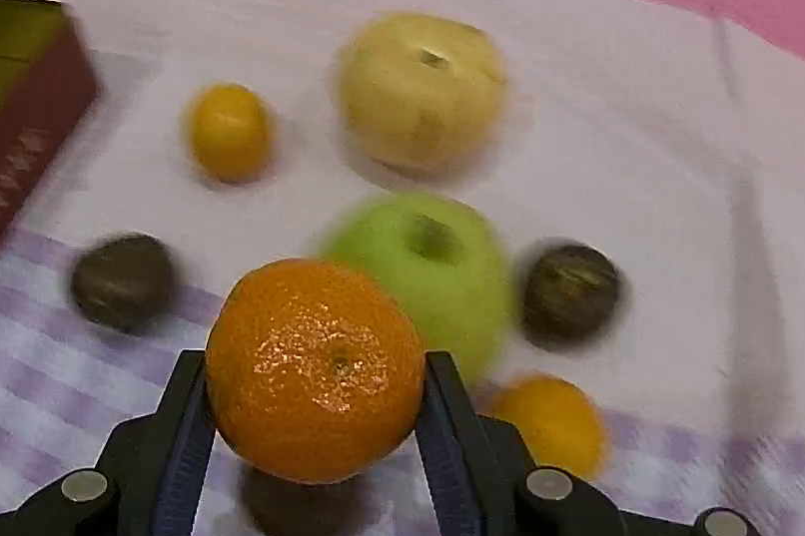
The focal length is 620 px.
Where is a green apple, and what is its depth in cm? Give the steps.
Pixel: (429, 252)
Opposite edges: (365, 202), (508, 331)
Size in the image = sqrt((508 - 365)**2 + (331 - 202)**2) = 193 px
Physical size ~ 5.2 cm
Distance from the camera = focal length * physical size / size in the image = 620 * 5.2 / 193 = 16.7 cm
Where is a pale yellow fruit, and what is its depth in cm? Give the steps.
Pixel: (418, 81)
Opposite edges: (337, 73), (498, 113)
Size in the image = sqrt((498 - 337)**2 + (113 - 73)**2) = 166 px
Physical size ~ 6.1 cm
Distance from the camera = focal length * physical size / size in the image = 620 * 6.1 / 166 = 22.8 cm
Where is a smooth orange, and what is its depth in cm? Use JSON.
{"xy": [314, 360], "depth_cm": 9.7}
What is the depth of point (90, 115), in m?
0.28
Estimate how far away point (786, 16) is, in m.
0.29
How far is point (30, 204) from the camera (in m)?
0.25
